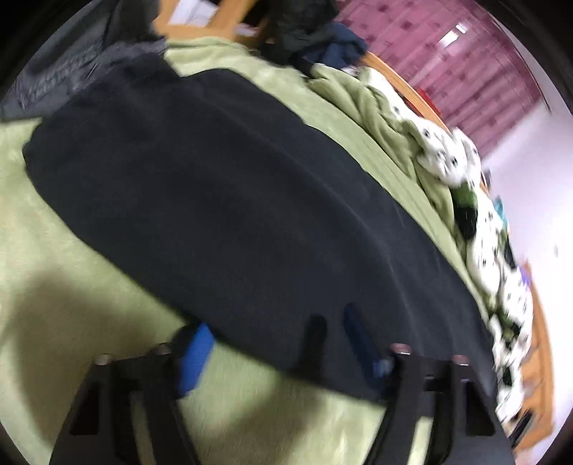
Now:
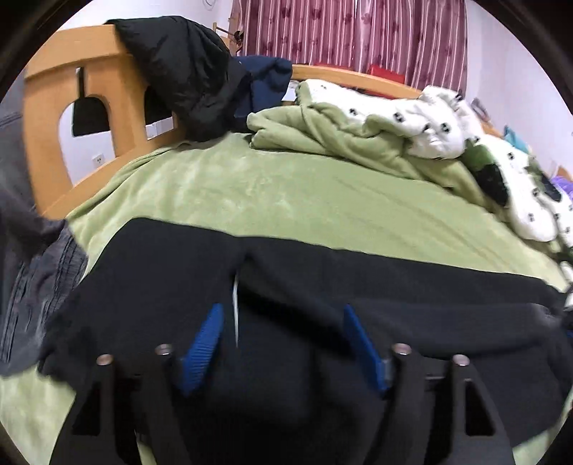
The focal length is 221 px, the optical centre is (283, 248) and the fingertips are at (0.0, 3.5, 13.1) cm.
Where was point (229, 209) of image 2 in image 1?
[297, 109]
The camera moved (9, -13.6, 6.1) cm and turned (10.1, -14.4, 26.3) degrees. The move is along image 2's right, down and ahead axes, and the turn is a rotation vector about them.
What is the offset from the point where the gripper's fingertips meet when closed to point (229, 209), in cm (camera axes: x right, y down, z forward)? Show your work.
Match in image 1: (297, 109)
Lens distortion: too large to triangulate
Depth ~ 31.1 cm
Right of the camera ~ -7.9 cm
Down from the camera ~ -5.8 cm
Offset = (right, down, depth) - fingertips = (-7.9, -5.8, 31.1) - (0.0, 3.5, 13.1) = (-7.9, -9.3, 18.0) cm
Between the fingers? no
